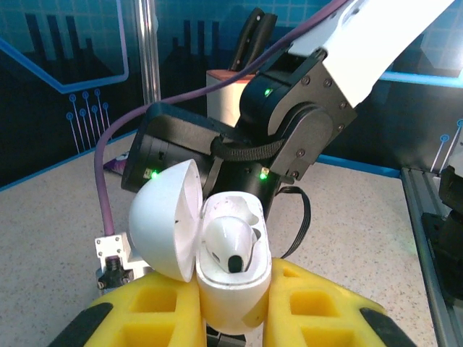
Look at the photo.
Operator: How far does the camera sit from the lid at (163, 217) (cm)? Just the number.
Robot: 6.5
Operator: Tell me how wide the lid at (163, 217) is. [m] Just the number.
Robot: 0.020
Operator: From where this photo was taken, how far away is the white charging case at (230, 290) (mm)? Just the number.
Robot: 65
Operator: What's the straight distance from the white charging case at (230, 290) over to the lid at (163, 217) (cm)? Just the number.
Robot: 2.3
